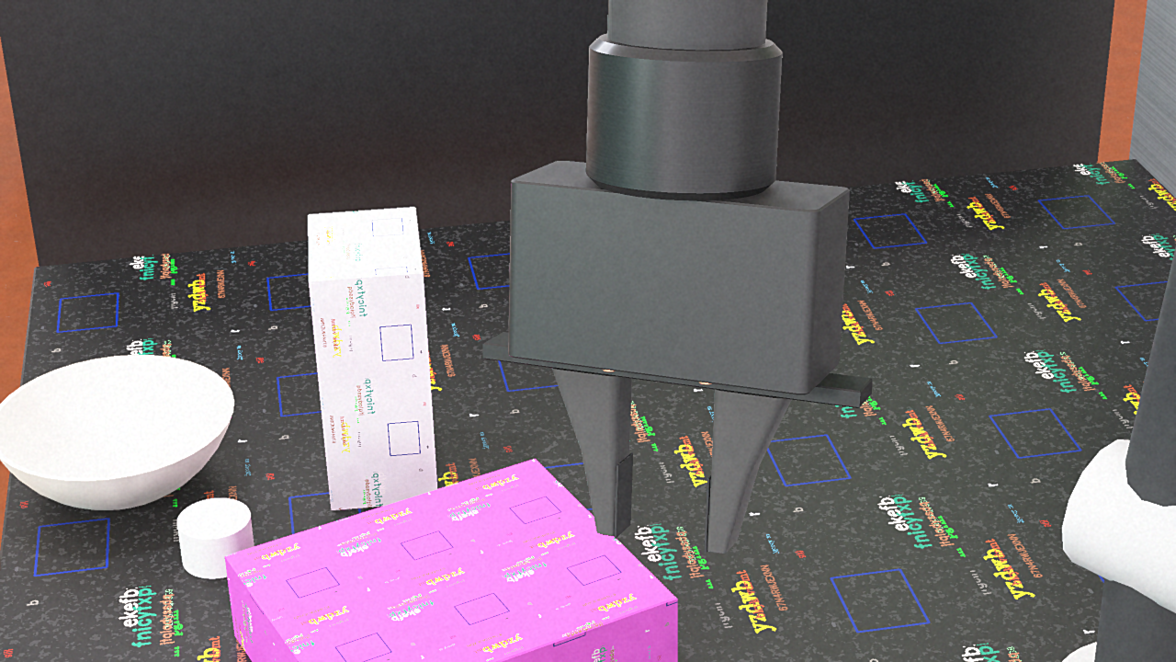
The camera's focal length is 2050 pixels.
1. Given 310 cm, is the bowl @ x=114, y=429 nearer the camera than that?
A) Yes
B) No
A)
2. Given 60 cm, is the box @ x=372, y=356 nearer the camera than that?
A) Yes
B) No
B)
3. Given 50 cm, is the cylinder @ x=213, y=535 nearer the camera than that?
A) Yes
B) No
B)
4. Given 280 cm, is the spot at x=343, y=459 nearer the camera than that?
A) No
B) Yes
B)
5. Given 80 cm, is the spot at x=582, y=154 nearer the camera than that?
A) Yes
B) No
B)
6. Given 65 cm, is the spot at x=388, y=405 nearer the camera than that?
A) No
B) Yes
A)
